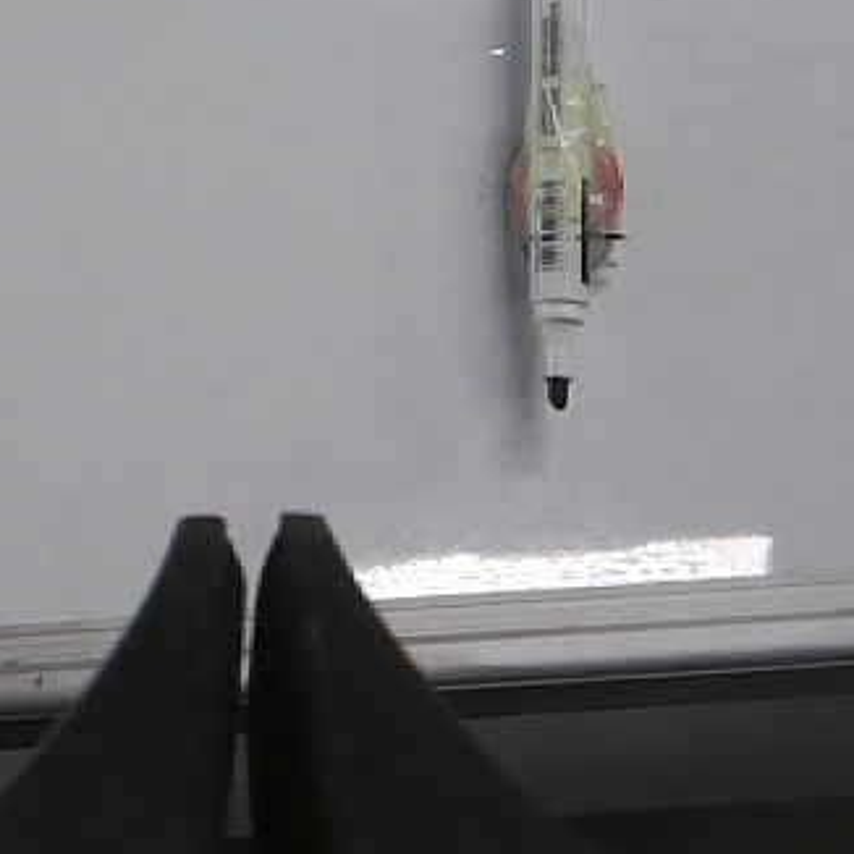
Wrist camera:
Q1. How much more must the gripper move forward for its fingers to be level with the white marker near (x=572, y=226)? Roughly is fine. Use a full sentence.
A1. The along-axis distance from the fingertips to the white marker near (x=572, y=226) works out to 20 centimeters.

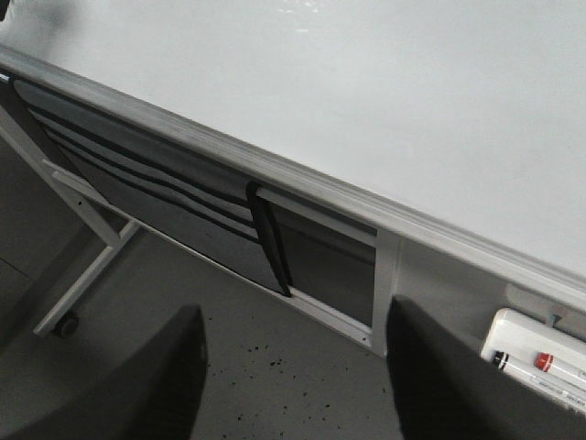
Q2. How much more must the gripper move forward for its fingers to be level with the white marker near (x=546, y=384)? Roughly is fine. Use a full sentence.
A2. The along-axis distance from the fingertips to the white marker near (x=546, y=384) works out to 18 centimeters.

